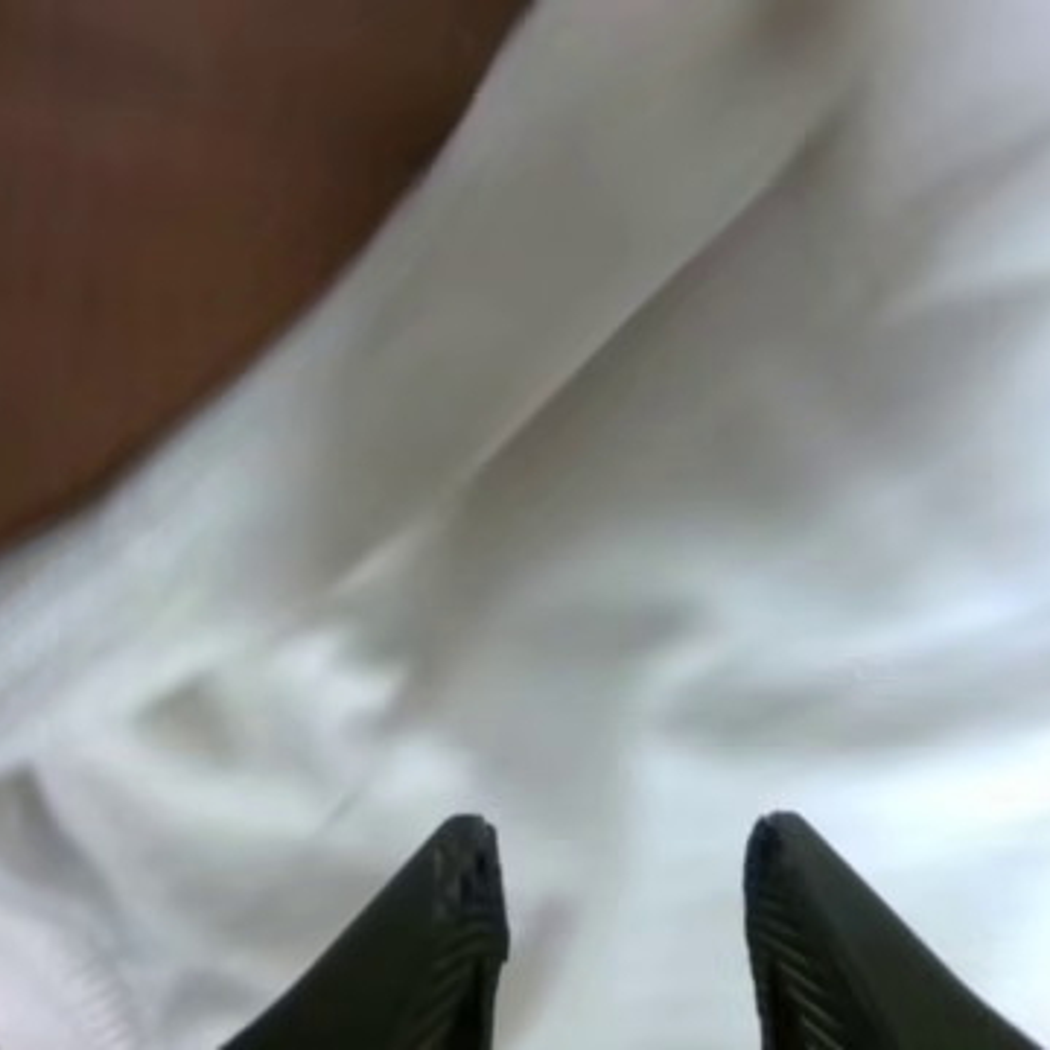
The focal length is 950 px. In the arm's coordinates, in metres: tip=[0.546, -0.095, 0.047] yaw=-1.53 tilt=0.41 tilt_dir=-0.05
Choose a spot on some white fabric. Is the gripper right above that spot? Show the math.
White fabric: pixel (882, 453)
Where the gripper would land: (608, 727)
Gap right in the picture ≈ 0.041 m
Gap up in the picture ≈ 0.042 m
Picture right, in the arm's axes = (cos(yaw), sin(yaw)) = (cos(-1.53), sin(-1.53)) = (0.041, -0.999)
Picture up, in the arm's axes = (-sin(yaw), cos(yaw)) = (0.999, 0.041)
Move = gap right × picture right + gap up × picture up = 0.041 × (0.041, -0.999) + 0.042 × (0.999, 0.041) = (0.044, -0.039) m
Goal = tip + move = (0.546, -0.095) + (0.044, -0.039) = (0.590, -0.134) m
Length of the move = √(0.044² + (-0.039)²) = 0.059 m
Lined up (within 0.02 m)? 0.059 ≥ 0.02, so no
